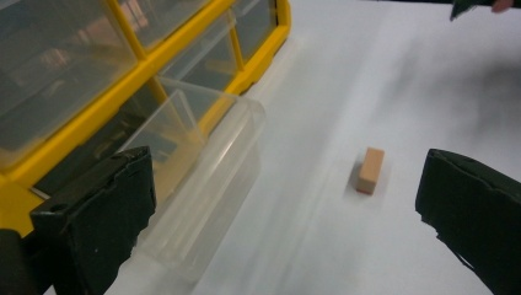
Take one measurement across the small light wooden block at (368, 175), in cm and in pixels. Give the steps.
Physical size ≈ 4.0 cm
Endpoints: (364, 191), (376, 149)
Size in pixels = sqrt((376 - 364)^2 + (191 - 149)^2) = 44 px
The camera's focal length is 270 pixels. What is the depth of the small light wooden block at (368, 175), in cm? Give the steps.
Distance from the camera = focal length * physical size / size in pixels = 270 * 4.0 / 44 = 24.5 cm
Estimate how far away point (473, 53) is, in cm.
33.9
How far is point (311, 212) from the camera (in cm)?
24.0
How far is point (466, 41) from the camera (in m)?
0.357
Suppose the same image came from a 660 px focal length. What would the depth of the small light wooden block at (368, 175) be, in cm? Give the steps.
Distance from the camera = focal length * physical size / size in pixels = 660 * 4.0 / 44 = 60.0 cm
